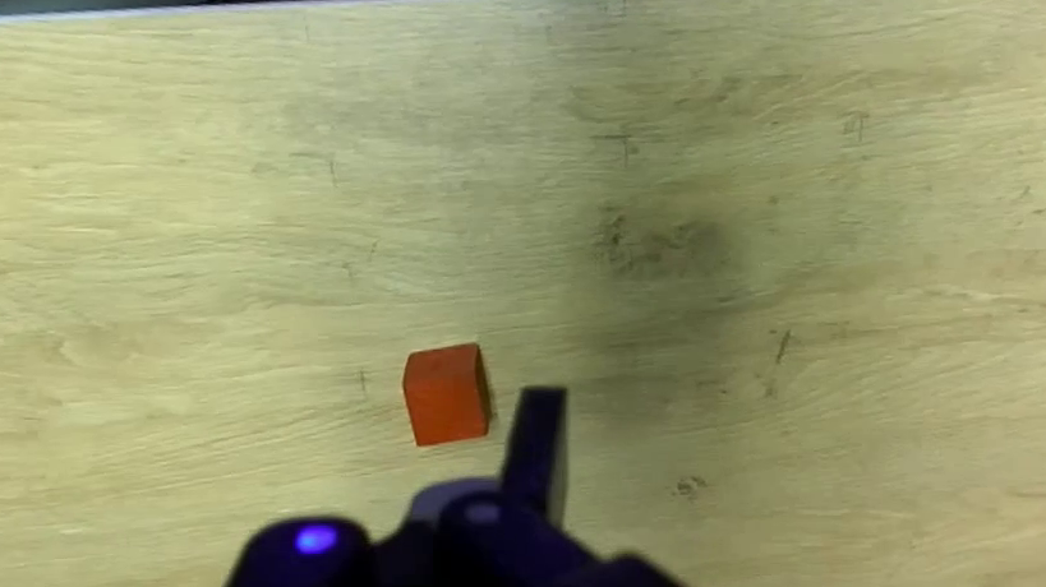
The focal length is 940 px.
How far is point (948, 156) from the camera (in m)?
0.509
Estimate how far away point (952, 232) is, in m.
0.526
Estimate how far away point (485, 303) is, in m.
0.507
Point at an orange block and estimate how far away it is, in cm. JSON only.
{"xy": [447, 394], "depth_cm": 50.7}
